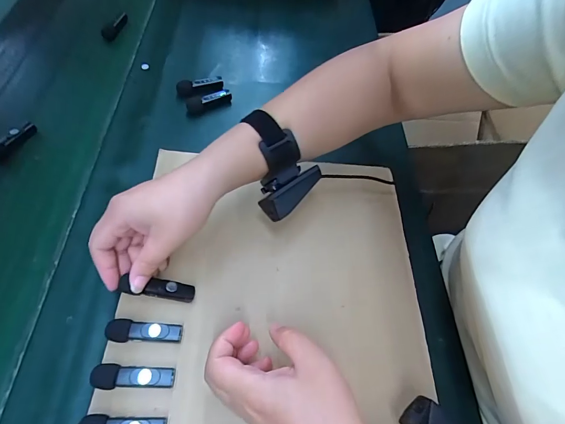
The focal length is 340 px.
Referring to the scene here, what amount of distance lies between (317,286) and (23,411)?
0.276 meters

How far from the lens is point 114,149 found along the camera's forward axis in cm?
41.5

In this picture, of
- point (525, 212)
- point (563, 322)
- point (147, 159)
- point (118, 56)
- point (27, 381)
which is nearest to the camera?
point (563, 322)

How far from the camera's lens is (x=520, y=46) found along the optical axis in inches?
9.07

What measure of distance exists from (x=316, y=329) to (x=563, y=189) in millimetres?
225

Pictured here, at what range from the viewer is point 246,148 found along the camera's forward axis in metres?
0.300

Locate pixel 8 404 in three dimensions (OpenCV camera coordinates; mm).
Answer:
(-230, 162, 283)

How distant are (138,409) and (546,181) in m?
0.350

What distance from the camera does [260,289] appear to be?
34.3 centimetres

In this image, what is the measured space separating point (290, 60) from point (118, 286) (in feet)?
1.443

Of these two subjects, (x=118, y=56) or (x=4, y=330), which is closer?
(x=4, y=330)

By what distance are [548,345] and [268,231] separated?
0.837 feet

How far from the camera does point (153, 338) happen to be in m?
0.295

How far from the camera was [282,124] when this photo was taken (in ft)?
1.015

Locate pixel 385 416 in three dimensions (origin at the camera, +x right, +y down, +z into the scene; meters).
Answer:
(0.089, 0.177, 0.291)

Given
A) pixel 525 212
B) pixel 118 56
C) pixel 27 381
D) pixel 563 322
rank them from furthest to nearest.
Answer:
pixel 118 56, pixel 27 381, pixel 525 212, pixel 563 322

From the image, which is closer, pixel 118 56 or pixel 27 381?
pixel 27 381

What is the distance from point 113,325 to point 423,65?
0.358 m

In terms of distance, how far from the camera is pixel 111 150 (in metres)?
0.415

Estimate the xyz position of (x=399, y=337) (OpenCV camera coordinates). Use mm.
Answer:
(116, 125, 334)

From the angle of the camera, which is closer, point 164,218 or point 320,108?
point 164,218

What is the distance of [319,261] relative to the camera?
36.6 cm

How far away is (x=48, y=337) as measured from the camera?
31.1 centimetres
